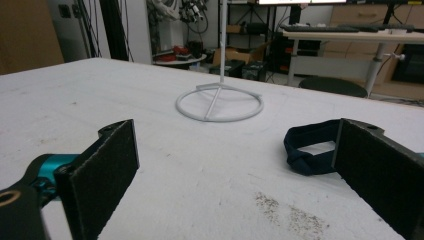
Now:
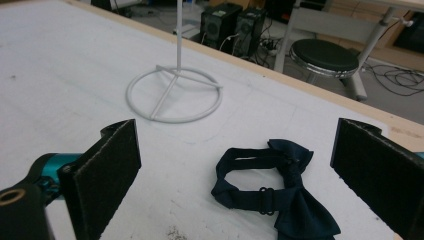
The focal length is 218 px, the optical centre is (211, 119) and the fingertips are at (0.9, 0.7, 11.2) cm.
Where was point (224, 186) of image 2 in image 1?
[298, 154]
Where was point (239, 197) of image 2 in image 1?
[314, 162]
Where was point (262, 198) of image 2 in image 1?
[338, 157]
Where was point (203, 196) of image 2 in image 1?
[278, 169]
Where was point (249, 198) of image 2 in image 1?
[325, 160]
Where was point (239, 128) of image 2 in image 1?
[289, 121]
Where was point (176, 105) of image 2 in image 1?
[224, 110]
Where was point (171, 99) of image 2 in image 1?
[218, 107]
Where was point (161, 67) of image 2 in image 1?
[201, 86]
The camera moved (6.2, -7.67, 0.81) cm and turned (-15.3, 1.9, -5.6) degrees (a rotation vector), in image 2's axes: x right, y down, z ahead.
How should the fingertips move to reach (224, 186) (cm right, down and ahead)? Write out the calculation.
Same point in image 1: (298, 154)
Lens distortion: small
With the camera's turn undone = (298, 154) rotated by (15.3, -1.9, 5.6) degrees = (288, 103)
Disparity in y = 103 - 186 = -83 px
Pixels from centre = 103 - 119 = -16 px
Depth = (focal length * move down - pixels from centre * move ahead) / disparity = (218 * (-7.67) - (-16) * 0.81) / (-83) = (-1672.06 - (-12.96)) / (-83) = -1659.1 / (-83) = 20.0 cm
Right of the camera = (x - centre x) * depth / focal length = (224 - 211) * 20.0 / 218 = 1.2 cm
Down from the camera = (y - centre y) * depth / focal length = (186 - 119) * 20.0 / 218 = 6.1 cm
From the fingertips = (right, down, depth) - fingertips = (1.2, 6.1, 20.0) - (0.9, 0.7, 11.2) = (0.3, 5.4, 8.8) cm
Between the fingers? no
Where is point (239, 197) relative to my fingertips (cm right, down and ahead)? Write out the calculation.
Same point in image 1: (314, 162)
Lens distortion: small
With the camera's turn undone = (314, 162) rotated by (15.3, -1.9, 5.6) degrees = (301, 112)
Disparity in y = 112 - 197 = -85 px
Pixels from centre = 112 - 119 = -7 px
Depth = (focal length * move down - pixels from centre * move ahead) / disparity = (218 * (-7.67) - (-7) * 0.81) / (-85) = (-1672.06 - (-5.67)) / (-85) = -1666.39 / (-85) = 19.6 cm
Right of the camera = (x - centre x) * depth / focal length = (239 - 211) * 19.6 / 218 = 2.5 cm
Down from the camera = (y - centre y) * depth / focal length = (197 - 119) * 19.6 / 218 = 7.0 cm
From the fingertips = (right, down, depth) - fingertips = (2.5, 7.0, 19.6) - (0.9, 0.7, 11.2) = (1.6, 6.3, 8.4) cm
Between the fingers? no
